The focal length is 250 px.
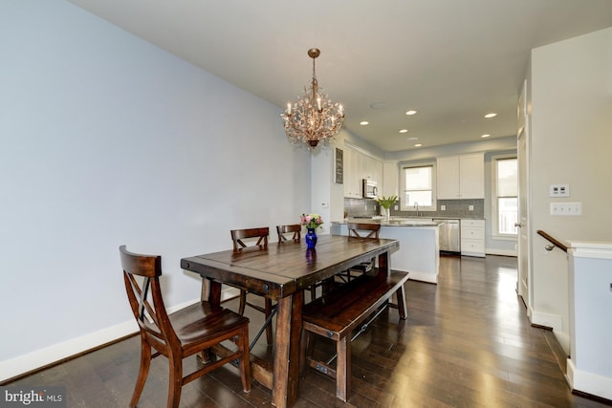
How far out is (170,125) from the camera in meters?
2.64

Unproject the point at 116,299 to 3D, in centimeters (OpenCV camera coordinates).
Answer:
(-171, 86, 224)

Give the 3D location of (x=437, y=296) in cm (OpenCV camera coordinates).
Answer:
(173, 122, 326)

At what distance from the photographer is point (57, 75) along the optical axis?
196cm

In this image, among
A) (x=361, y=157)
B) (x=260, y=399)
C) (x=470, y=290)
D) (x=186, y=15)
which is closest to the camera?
(x=260, y=399)

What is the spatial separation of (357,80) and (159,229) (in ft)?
9.55

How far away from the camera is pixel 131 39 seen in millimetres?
2373

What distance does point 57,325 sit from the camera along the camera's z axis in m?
1.93

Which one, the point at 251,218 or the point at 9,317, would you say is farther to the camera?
the point at 251,218

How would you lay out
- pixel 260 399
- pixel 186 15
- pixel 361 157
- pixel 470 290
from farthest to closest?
pixel 361 157, pixel 470 290, pixel 186 15, pixel 260 399

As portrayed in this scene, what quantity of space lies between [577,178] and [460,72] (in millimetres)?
1639

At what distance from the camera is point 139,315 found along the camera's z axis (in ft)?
4.55

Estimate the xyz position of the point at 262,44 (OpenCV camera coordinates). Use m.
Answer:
(-0.43, -1.59, 2.47)

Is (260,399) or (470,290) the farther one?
(470,290)

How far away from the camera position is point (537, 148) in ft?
8.16

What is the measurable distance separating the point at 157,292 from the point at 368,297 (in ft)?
4.92

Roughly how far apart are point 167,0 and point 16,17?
3.43 ft

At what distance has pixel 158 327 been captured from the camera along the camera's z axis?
126 cm

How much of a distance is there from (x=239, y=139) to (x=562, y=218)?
365 cm

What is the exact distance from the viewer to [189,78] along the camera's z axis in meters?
2.83

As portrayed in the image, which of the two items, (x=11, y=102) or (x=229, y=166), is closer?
(x=11, y=102)

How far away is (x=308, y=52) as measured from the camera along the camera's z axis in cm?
255

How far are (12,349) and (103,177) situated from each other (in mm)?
1362
